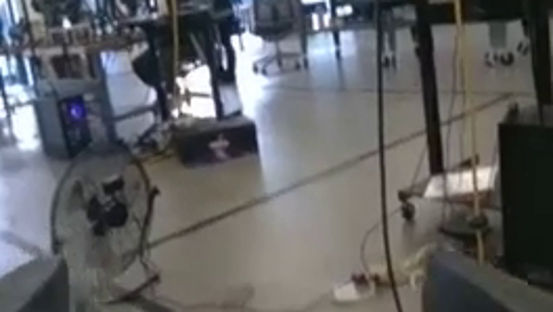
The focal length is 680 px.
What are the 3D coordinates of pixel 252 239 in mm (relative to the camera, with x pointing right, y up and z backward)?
(-114, -363, -2950)

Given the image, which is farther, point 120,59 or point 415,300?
point 120,59

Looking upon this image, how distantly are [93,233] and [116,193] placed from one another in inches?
7.12

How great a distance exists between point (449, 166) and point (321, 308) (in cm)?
119.1

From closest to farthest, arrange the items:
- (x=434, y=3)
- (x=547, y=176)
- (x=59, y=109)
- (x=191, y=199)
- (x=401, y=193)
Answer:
(x=547, y=176) → (x=434, y=3) → (x=401, y=193) → (x=191, y=199) → (x=59, y=109)

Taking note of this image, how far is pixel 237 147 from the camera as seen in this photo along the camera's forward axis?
428.2cm

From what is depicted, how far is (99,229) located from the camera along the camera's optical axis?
2565 millimetres

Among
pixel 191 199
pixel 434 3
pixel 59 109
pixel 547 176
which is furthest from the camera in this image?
pixel 59 109

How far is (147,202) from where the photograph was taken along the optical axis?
2769 mm

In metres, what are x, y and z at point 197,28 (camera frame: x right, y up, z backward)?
(-0.526, 0.834, -4.424)

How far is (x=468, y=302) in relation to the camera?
96 mm

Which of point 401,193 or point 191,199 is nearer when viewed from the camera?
point 401,193

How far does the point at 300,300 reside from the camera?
2366 mm

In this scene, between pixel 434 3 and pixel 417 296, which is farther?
pixel 434 3

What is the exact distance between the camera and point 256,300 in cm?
240.1

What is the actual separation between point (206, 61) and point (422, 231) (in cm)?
223.8

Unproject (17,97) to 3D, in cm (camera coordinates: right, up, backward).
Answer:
(-207.7, 47.0, -522.7)

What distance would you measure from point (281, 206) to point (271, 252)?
20.27 inches

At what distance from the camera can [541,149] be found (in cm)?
210.8

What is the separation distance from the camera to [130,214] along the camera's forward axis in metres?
2.693

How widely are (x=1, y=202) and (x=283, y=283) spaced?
7.076 ft

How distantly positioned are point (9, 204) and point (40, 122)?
114.7 cm

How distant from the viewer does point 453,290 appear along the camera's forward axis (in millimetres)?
100
